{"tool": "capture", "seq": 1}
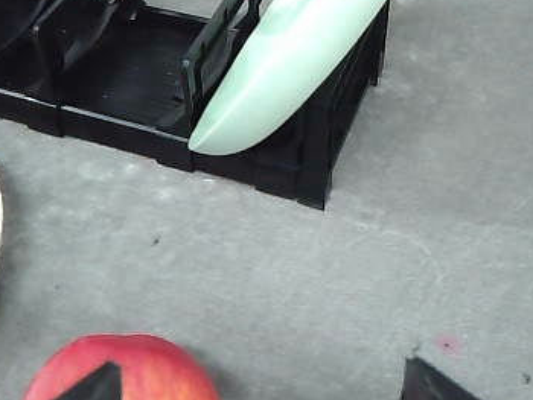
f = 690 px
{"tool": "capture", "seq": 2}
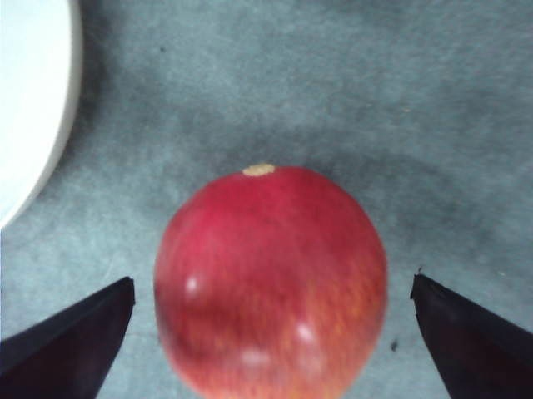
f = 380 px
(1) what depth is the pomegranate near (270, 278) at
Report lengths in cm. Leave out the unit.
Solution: 9.3
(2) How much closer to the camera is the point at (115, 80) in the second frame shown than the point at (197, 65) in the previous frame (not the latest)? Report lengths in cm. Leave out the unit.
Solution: 18.9
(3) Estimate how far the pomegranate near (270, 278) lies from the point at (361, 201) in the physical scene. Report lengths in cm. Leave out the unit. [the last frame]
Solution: 7.8
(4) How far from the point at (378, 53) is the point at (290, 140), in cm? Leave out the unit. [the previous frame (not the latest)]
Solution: 9.7
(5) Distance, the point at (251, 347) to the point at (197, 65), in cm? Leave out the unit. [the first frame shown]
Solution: 14.7
